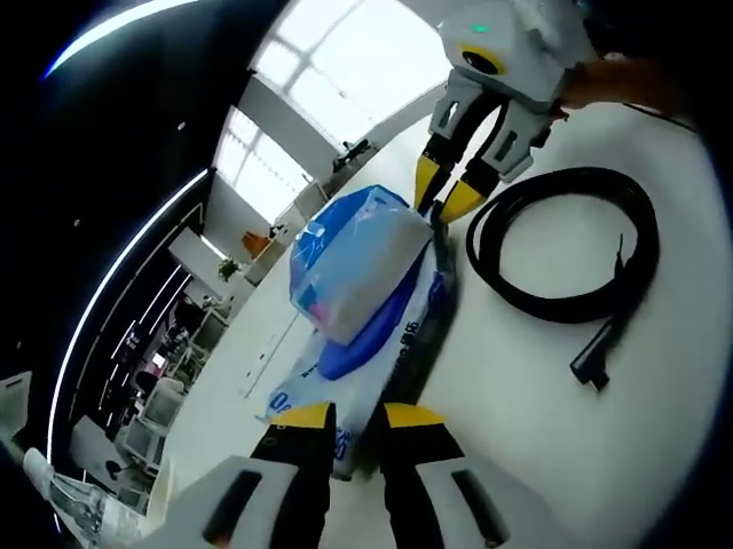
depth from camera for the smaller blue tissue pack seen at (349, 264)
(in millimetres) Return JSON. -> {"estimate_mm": 149}
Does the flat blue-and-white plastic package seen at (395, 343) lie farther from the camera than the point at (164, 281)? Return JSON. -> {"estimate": false}
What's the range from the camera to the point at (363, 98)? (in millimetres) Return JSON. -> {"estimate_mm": 1869}
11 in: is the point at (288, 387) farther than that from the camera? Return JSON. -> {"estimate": false}
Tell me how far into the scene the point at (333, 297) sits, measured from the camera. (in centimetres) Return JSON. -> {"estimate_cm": 15.1}
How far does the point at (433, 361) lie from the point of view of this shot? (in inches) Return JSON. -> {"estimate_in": 5.0}
